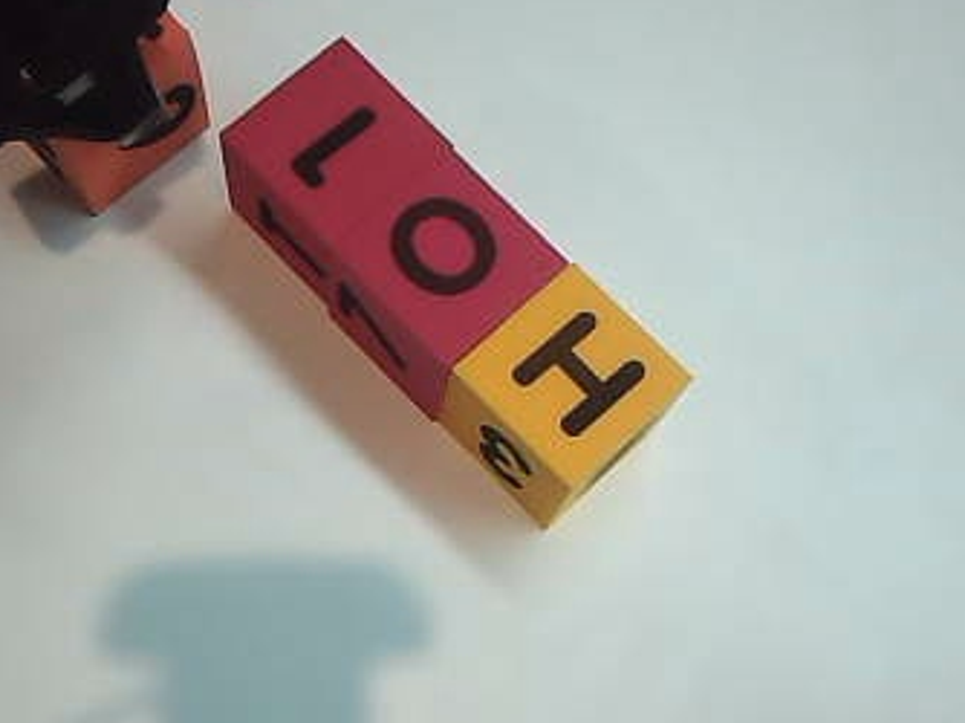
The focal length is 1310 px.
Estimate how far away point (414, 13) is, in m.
0.463
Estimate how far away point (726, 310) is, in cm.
43.7
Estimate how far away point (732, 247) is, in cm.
44.4
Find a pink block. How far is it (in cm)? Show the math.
Pixel: (440, 255)
Edges: (367, 212), (490, 330)
Span in the image = √((490 − 367)² + (330 − 212)²) = 170 px
Physical span ≈ 4.8 cm
Distance from the camera = focal length × physical span / span in the image = 1310 × 4.8 / 170 = 37.0 cm
